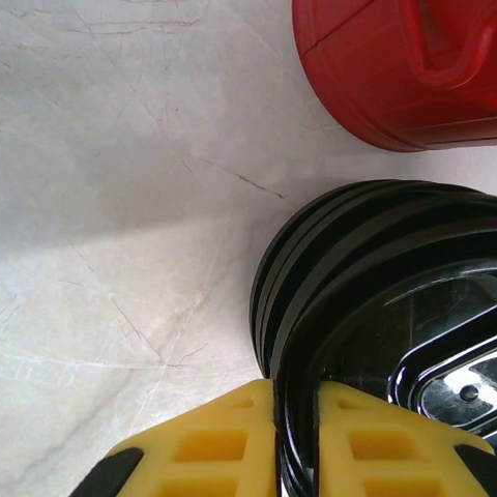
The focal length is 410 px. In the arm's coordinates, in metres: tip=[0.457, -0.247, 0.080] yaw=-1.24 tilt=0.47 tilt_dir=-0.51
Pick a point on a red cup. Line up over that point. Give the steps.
Red cup: at (465, 62)
Spot straight below the gripper: (244, 333)
Error right in the image ≈ 0.023 m
Error up in the image ≈ 0.069 m
Image right, in the arm's axes = (cos(yaw), sin(yaw)) = (cos(-1.24), sin(-1.24)) = (0.325, -0.946)
Image up, in the arm's axes = (-sin(yaw), cos(yaw)) = (0.946, 0.325)
Move = error right × image right + error up × image up = 0.023 × (0.325, -0.946) + 0.069 × (0.946, 0.325) = (0.073, 0.001) m
Goal = tip + move = (0.457, -0.247) + (0.073, 0.001) = (0.530, -0.246) m
Distance to move = √(0.073² + 0.001²) = 0.073 m
Lined up before moving (within 0.02 m)? 0.073 ≥ 0.02, so no
